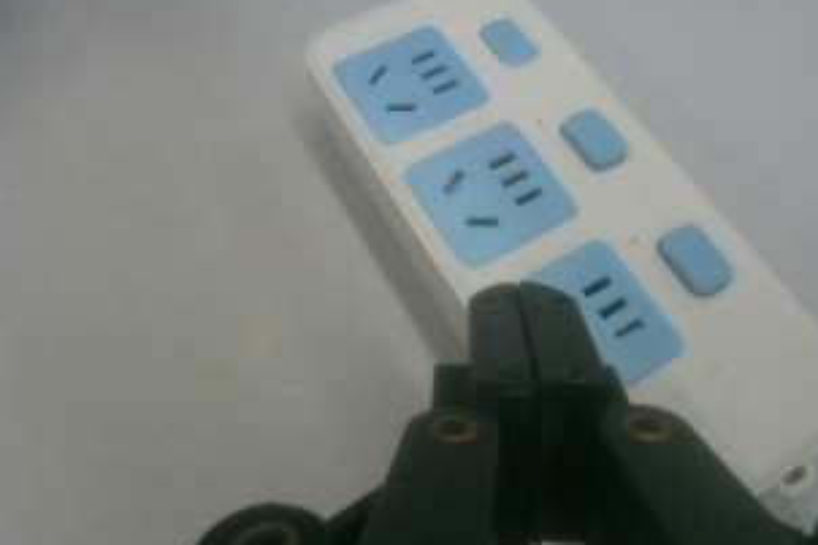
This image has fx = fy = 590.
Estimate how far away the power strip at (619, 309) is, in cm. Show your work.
Physical span ~ 16.3 cm
Edge pixels: (367, 17), (771, 484)
Span in pixels = sqrt((771 - 367)**2 + (484 - 17)**2) = 617 px
Depth = focal length * physical span / span in pixels = 590 * 16.3 / 617 = 15.6 cm
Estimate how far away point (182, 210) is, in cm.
18.0
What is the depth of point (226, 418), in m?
0.155
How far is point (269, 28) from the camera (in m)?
0.211
